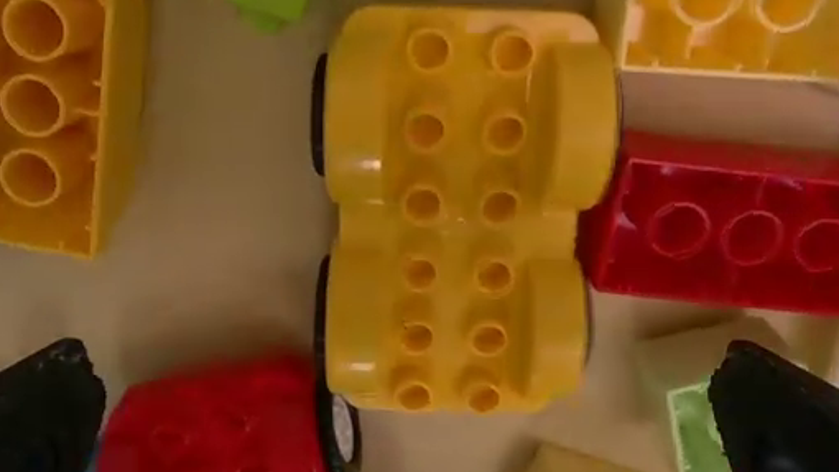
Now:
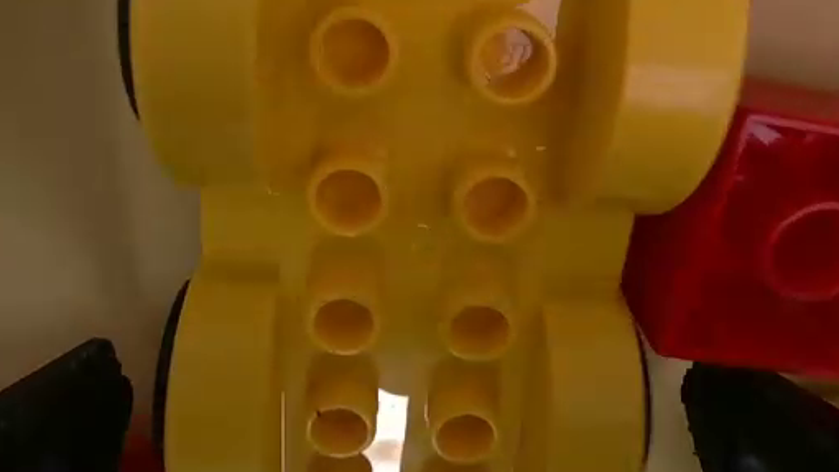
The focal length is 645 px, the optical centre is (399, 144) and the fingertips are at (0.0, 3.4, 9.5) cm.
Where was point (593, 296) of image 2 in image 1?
[555, 256]
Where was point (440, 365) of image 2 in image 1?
[473, 299]
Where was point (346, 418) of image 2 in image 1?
[420, 331]
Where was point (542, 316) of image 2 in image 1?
[528, 268]
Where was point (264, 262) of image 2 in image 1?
[373, 243]
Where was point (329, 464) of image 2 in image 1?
[411, 359]
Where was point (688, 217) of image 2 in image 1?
[605, 212]
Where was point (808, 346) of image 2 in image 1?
[679, 282]
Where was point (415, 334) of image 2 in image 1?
[458, 281]
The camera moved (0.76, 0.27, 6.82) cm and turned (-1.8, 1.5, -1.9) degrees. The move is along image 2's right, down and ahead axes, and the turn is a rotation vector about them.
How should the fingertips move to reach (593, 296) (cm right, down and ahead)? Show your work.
Same point in image 1: (555, 256)
Lens distortion: small
With the camera's turn undone = (555, 256) rotated by (1.8, -1.5, 1.9) degrees = (533, 239)
Disparity in x = 533 - 593 = -60 px
Pixels from centre = 533 - 399 = 134 px
Depth = (focal length * move right - pixels from centre * move ahead) / disparity = (645 * 0.76 - 134 * 6.82) / (-60) = (490.2 - 913.88) / (-60) = -423.68 / (-60) = 7.1 cm
Right of the camera = (x - centre x) * depth / focal length = (593 - 399) * 7.1 / 645 = 2.1 cm
Down from the camera = (y - centre y) * depth / focal length = (296 - 144) * 7.1 / 645 = 1.7 cm
Offset = (right, down, depth) - fingertips = (2.1, 1.7, 7.1) - (0.0, 3.4, 9.5) = (2.1, -1.7, -2.4) cm
Between the fingers? no
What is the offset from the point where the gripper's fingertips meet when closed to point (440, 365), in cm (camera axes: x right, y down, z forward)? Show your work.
Same point in image 1: (473, 299)
Lens distortion: small
With the camera's turn undone = (473, 299) rotated by (1.8, -1.5, 1.9) degrees = (451, 279)
Disparity in y = 279 - 365 = -86 px
Pixels from centre = 279 - 144 = 135 px
Depth = (focal length * move down - pixels from centre * move ahead) / disparity = (645 * 0.27 - 135 * 6.82) / (-86) = (174.15 - 920.7) / (-86) = -746.55 / (-86) = 8.7 cm
Right of the camera = (x - centre x) * depth / focal length = (440 - 399) * 8.7 / 645 = 0.6 cm
Down from the camera = (y - centre y) * depth / focal length = (365 - 144) * 8.7 / 645 = 3.0 cm
Offset = (right, down, depth) - fingertips = (0.6, 3.0, 8.7) - (0.0, 3.4, 9.5) = (0.6, -0.4, -0.8) cm
Between the fingers? yes
